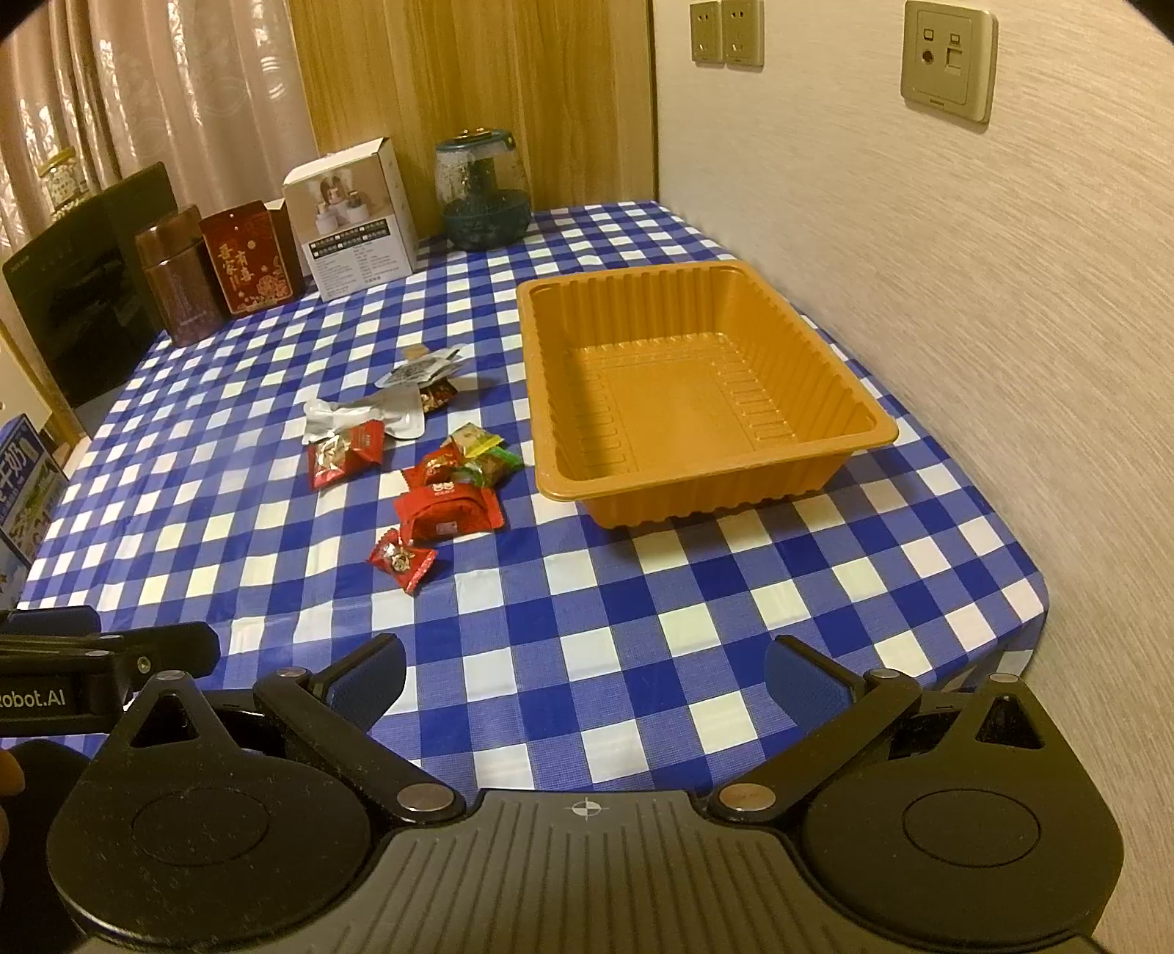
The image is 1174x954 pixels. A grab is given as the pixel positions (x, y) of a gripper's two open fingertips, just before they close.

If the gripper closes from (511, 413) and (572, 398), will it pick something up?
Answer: Yes

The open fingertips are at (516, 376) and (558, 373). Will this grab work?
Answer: Yes

